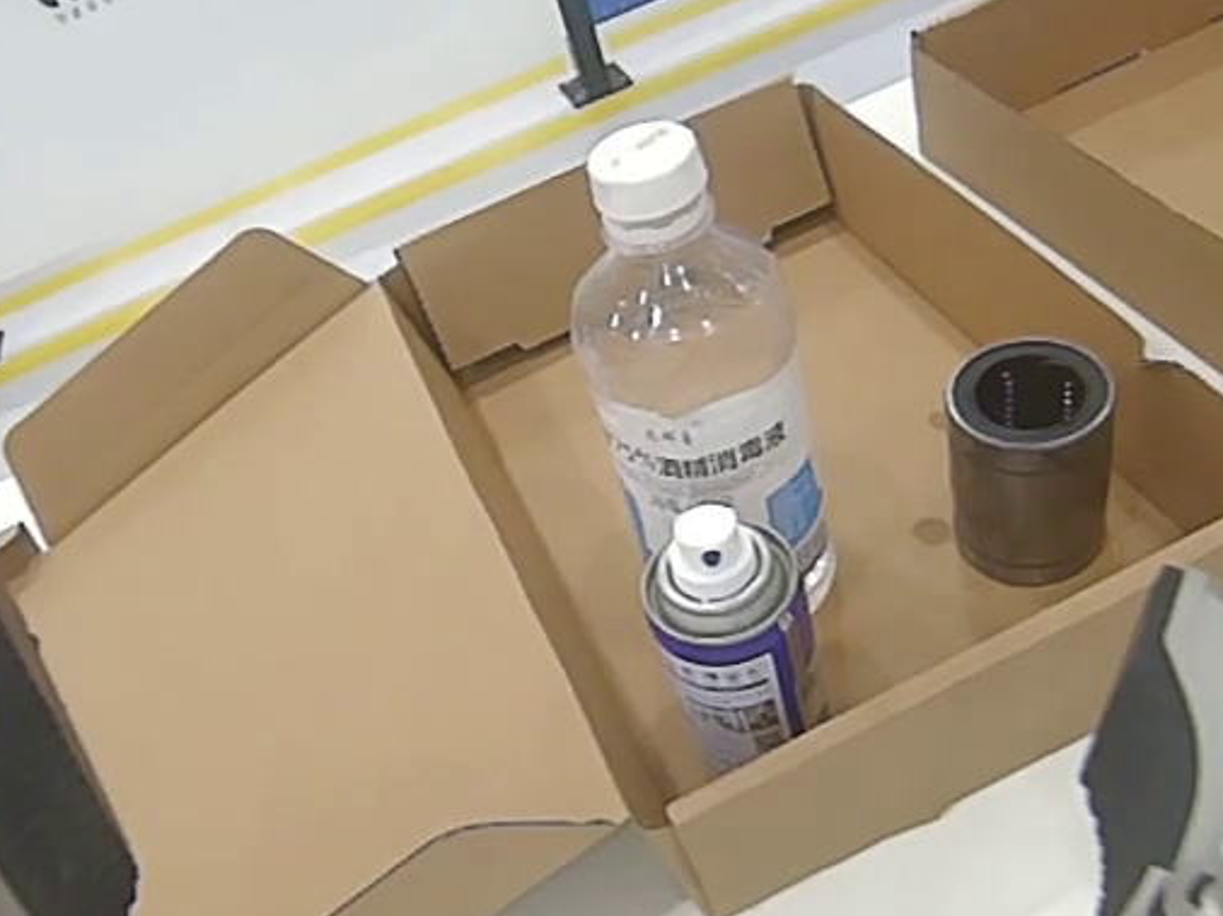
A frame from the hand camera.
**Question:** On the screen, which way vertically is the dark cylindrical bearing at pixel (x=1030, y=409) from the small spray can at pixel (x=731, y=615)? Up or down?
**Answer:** up

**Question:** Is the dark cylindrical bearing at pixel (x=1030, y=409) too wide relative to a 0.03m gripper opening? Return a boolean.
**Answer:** true

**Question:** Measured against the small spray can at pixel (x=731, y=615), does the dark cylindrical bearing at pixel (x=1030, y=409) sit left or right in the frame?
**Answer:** right

